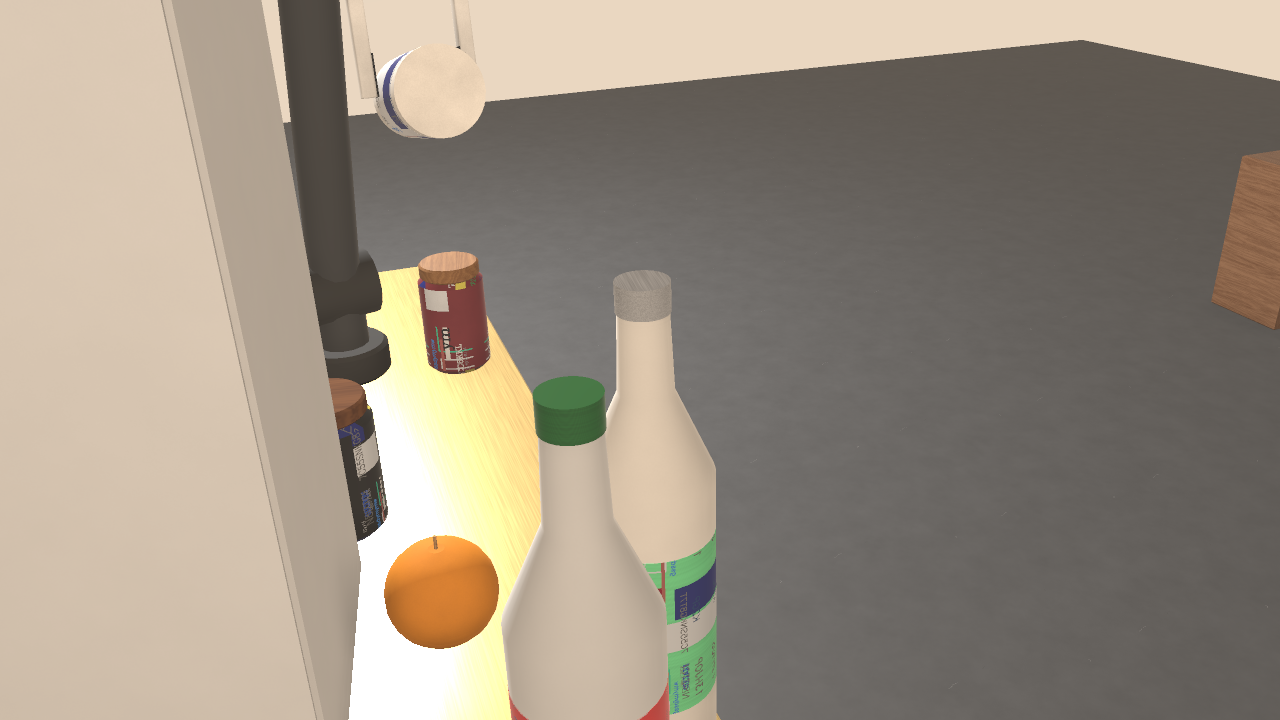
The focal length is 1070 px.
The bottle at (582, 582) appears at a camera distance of 0.457 m.
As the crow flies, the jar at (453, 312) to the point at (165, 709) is 0.587 m.
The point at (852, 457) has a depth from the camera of 2.118 m.
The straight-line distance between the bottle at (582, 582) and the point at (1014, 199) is 3.428 m.
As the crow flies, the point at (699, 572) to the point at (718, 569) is 1.231 m.
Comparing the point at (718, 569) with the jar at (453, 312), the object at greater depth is the point at (718, 569).
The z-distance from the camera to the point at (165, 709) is 0.577 m.
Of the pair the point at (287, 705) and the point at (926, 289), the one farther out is the point at (926, 289).
